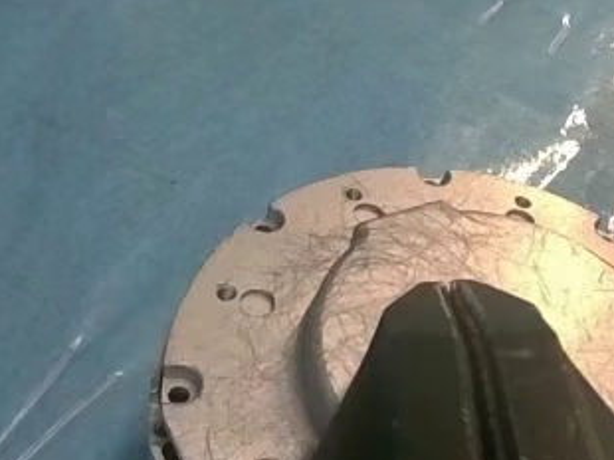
The range from the camera to the grey lid at 300,336 is 0.113 metres.
The range from the camera to the point at 92,385 is 0.143 metres.
The range from the camera to the point at 349,108 is 0.209 metres.
The range from the camera to the point at 385,205 is 0.135 metres.
The range from the camera to the point at 454,429 is 0.066 metres.
The range from the camera to the point at 103,266 is 0.161 metres.
The distance from the point at 197,399 to the grey lid at 300,336 is 0.017 metres.
The camera is separated from the point at 197,399 by 0.106 metres.
